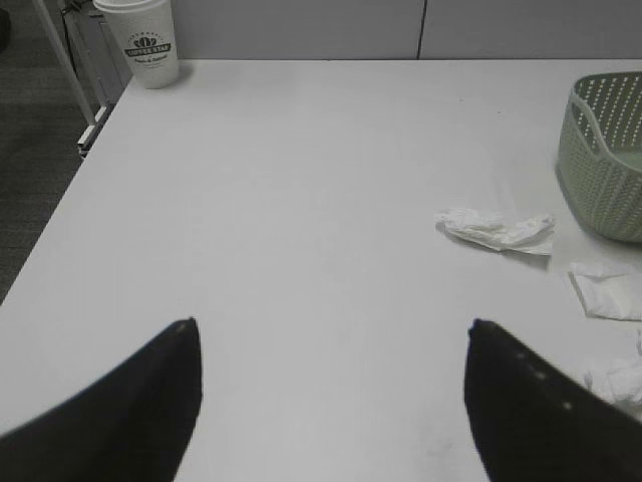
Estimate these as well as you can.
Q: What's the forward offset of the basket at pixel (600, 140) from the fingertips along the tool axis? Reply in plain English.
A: Projected onto the approach axis, the distance from the fingertips to the basket at pixel (600, 140) comes to 30.9cm.
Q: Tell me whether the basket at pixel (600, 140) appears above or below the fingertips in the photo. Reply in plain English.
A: In the photo, the basket at pixel (600, 140) is above the fingertips.
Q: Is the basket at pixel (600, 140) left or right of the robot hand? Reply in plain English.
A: In the photo, the basket at pixel (600, 140) is found to the right of the gripper.
